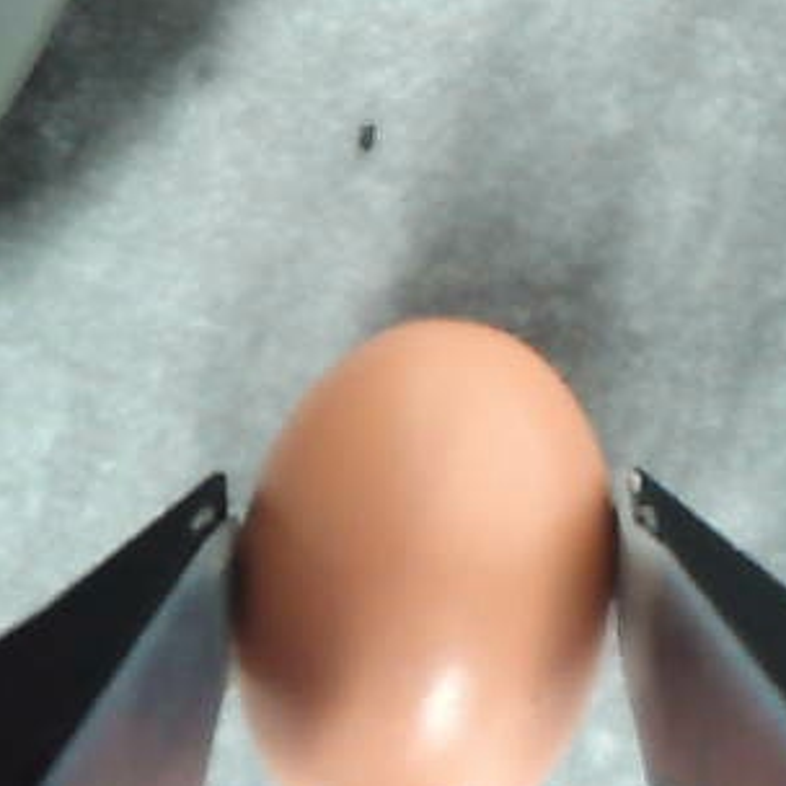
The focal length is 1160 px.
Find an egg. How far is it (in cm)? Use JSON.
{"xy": [425, 541], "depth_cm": 10.9}
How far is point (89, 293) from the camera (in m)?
0.162
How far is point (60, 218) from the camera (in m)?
0.163
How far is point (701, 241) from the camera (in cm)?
15.5
